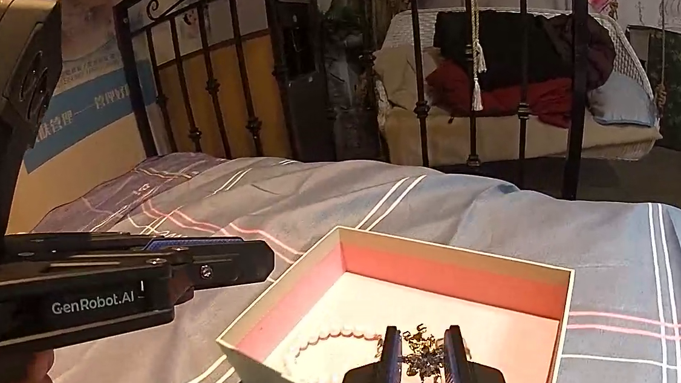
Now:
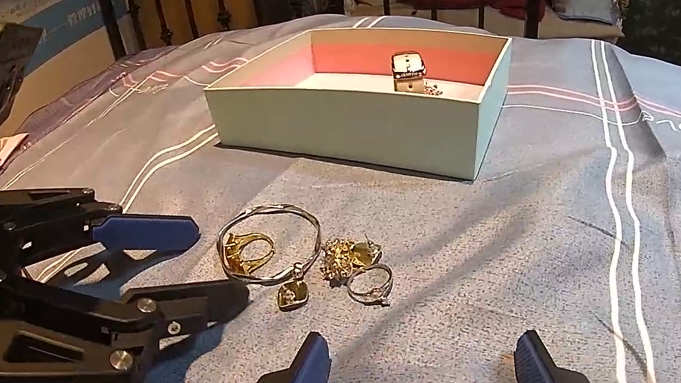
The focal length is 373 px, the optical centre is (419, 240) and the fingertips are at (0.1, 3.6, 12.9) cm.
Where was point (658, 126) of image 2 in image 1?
out of view
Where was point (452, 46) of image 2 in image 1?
[508, 272]
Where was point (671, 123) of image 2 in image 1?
out of view
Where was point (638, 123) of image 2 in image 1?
out of view
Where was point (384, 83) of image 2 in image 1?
[426, 307]
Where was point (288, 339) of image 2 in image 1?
out of view
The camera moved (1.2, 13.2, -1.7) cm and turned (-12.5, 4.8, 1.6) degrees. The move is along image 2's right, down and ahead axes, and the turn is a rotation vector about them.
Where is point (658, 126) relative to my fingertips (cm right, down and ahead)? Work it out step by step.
Same point in image 1: out of view, so can't triangulate
Estimated depth ≈ 23.5 cm
Right of the camera ≈ 18.4 cm
Down from the camera ≈ -8.8 cm
From the fingertips = (right, down, depth) - fingertips = (18.4, -8.8, 23.5) - (0.1, 3.6, 12.9) = (18.3, -12.4, 10.6) cm
Between the fingers? no
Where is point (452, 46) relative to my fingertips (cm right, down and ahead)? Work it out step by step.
Same point in image 1: (508, 272)
Lens distortion: too large to triangulate
Estimated depth ≈ 29.2 cm
Right of the camera ≈ 2.9 cm
Down from the camera ≈ -16.8 cm
From the fingertips = (right, down, depth) - fingertips = (2.9, -16.8, 29.2) - (0.1, 3.6, 12.9) = (2.8, -20.4, 16.3) cm
Between the fingers? no
